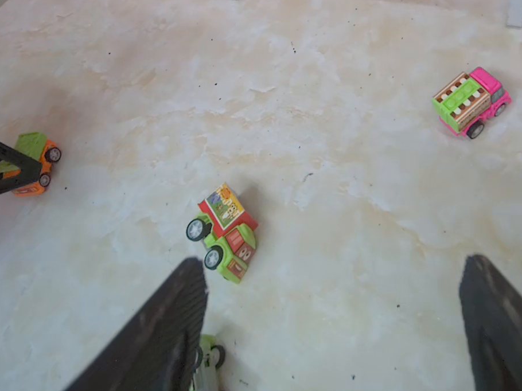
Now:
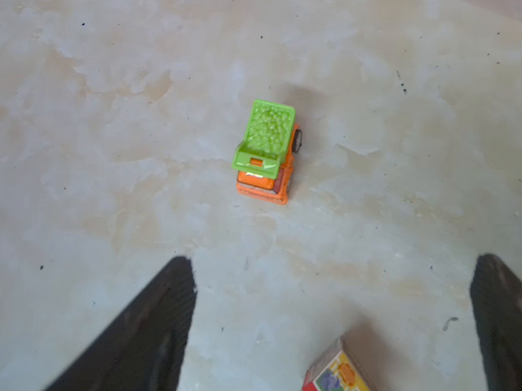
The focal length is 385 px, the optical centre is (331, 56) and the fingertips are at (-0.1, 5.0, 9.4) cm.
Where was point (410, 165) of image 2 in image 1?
[293, 92]
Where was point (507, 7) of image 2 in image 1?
out of view
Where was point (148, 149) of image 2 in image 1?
[137, 112]
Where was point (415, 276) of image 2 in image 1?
[288, 154]
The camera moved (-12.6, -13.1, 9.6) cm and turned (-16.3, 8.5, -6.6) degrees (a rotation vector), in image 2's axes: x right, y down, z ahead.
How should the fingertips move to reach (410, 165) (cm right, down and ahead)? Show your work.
In image 1: (293, 92)
Lens distortion: small
Without the rotation = (293, 92) rotated by (16.3, -8.5, 6.6) degrees = (235, -27)
Shift in y = -27 - 165 = -192 px
Pixels from centre = -27 - 56 = -83 px
Depth = (focal length · move down - pixels from centre · move ahead) / shift = (385 · (-13.1) - (-83) · 9.6) / (-192) = (-5043.5 - (-796.8)) / (-192) = -4246.7 / (-192) = 22.1 cm
Right of the camera ≈ 4.5 cm
Down from the camera ≈ 5.9 cm
From the fingertips = (right, down, depth) - fingertips = (4.5, 5.9, 22.1) - (-0.1, 5.0, 9.4) = (4.6, 0.9, 12.7) cm
If I closed now, would that point be between the fingertips? no
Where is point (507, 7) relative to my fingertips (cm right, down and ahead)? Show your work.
In image 1: out of view, so can't triangulate
Depth ≈ 25.2 cm
Right of the camera ≈ 11.5 cm
Down from the camera ≈ -3.0 cm
From the fingertips = (right, down, depth) - fingertips = (11.5, -3.0, 25.2) - (-0.1, 5.0, 9.4) = (11.6, -8.0, 15.8) cm
If I closed now, would that point be between the fingertips? no
